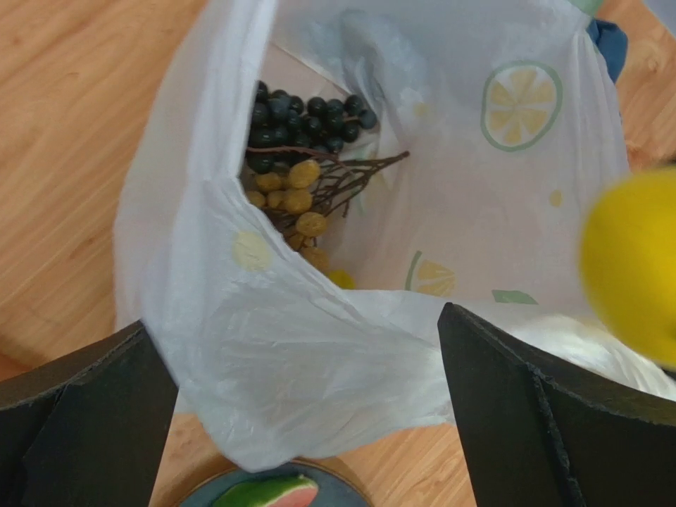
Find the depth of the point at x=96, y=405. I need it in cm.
8.4 cm.
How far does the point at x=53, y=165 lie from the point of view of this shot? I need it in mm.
365 mm.
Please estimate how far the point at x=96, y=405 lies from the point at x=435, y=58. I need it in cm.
37.8 cm.
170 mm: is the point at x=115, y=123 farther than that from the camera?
Yes.
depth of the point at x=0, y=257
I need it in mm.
346 mm.
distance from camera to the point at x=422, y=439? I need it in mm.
418 mm.
